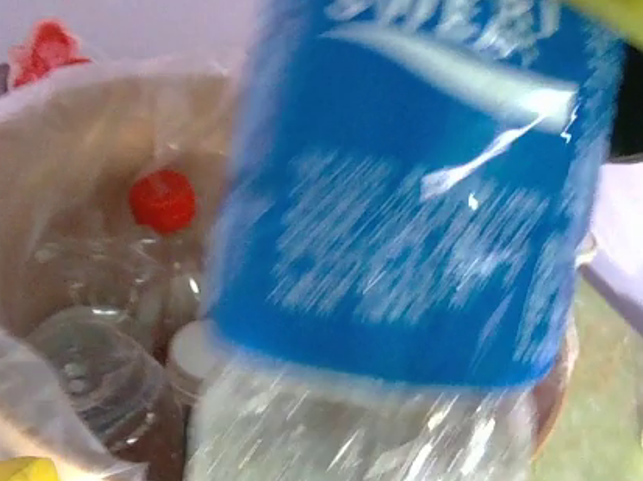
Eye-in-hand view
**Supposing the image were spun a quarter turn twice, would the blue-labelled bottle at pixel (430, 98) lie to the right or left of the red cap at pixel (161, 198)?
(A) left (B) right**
(A)

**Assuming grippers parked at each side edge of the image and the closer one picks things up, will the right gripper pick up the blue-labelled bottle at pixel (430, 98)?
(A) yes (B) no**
(A)

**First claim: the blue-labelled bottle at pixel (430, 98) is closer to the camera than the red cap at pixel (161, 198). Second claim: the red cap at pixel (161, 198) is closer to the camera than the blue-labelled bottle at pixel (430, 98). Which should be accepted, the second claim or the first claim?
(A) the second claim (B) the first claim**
(B)

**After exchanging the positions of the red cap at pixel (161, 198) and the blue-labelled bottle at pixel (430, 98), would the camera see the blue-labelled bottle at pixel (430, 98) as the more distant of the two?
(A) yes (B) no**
(A)

